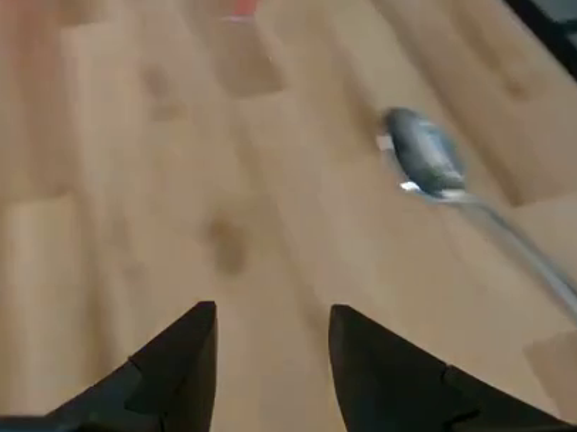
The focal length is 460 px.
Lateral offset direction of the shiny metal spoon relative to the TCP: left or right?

Right.

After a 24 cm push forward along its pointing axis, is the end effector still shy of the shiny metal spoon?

No.

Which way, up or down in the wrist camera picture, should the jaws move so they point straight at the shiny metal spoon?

Up.

